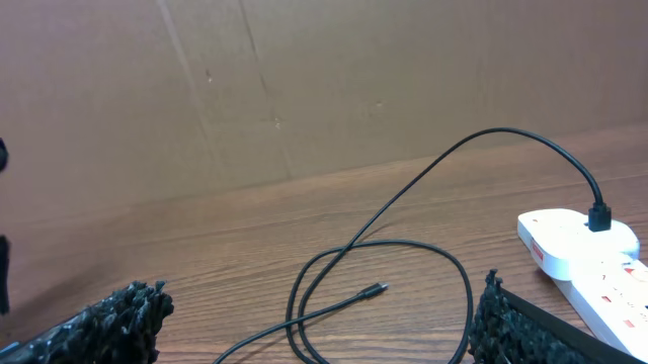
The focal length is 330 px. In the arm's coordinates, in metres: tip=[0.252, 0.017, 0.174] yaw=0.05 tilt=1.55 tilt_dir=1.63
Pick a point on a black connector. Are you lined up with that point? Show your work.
Black connector: pixel (599, 221)
Going straight down, the gripper lands: below the image
Offset right in the image ≈ 0.200 m
Offset up in the image ≈ 0.152 m
Image right, in the arm's axes = (cos(yaw), sin(yaw)) = (cos(0.05), sin(0.05)) = (0.999, 0.050)
Image up, in the arm's axes = (-sin(yaw), cos(yaw)) = (-0.050, 0.999)
Move = offset right × image right + offset up × image up = 0.200 × (0.999, 0.050) + 0.152 × (-0.050, 0.999) = (0.192, 0.162) m
Target = tip + move = (0.252, 0.017) + (0.192, 0.162) = (0.444, 0.179) m
Distance to move = √(0.192² + 0.162²) = 0.251 m
Lined up (within 0.02 m)? 0.251 ≥ 0.02, so no
